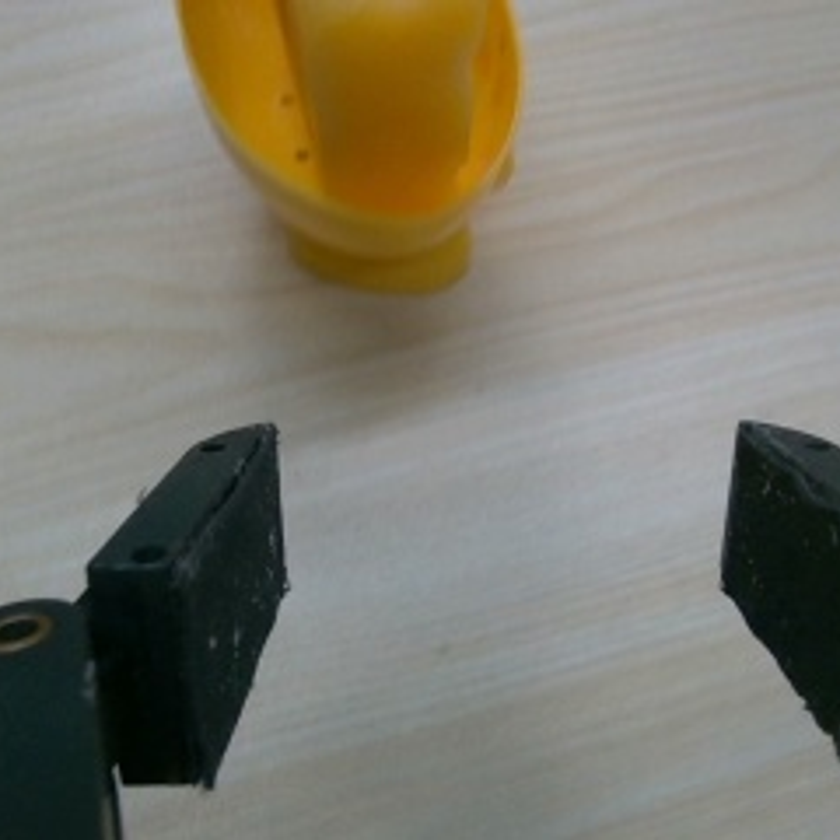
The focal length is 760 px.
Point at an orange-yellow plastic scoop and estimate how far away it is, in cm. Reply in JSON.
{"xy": [358, 89], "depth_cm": 13.1}
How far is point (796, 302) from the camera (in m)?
0.22
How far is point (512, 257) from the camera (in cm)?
21.7
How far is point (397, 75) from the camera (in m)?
0.13
